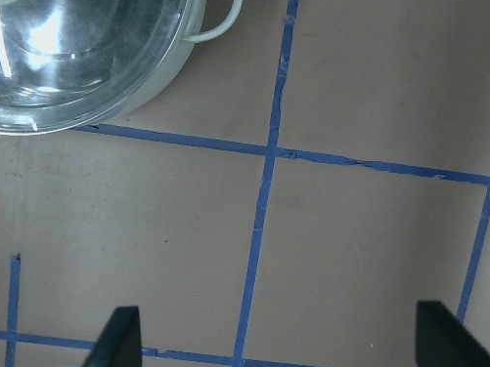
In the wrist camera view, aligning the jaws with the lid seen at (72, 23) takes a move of fifteen centimetres left and fourteen centimetres up.
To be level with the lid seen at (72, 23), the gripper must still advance twenty-three centimetres.
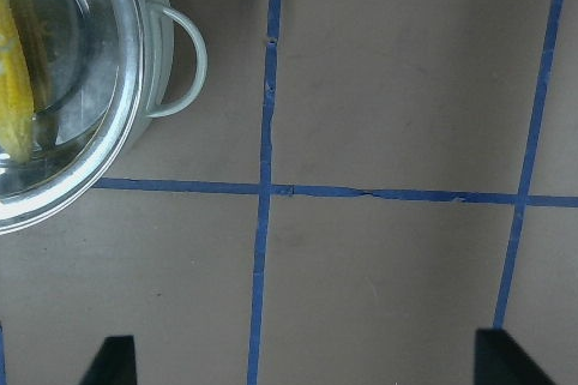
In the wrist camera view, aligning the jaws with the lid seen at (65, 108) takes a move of sixteen centimetres left and six centimetres up.
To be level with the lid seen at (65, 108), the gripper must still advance twenty-seven centimetres.
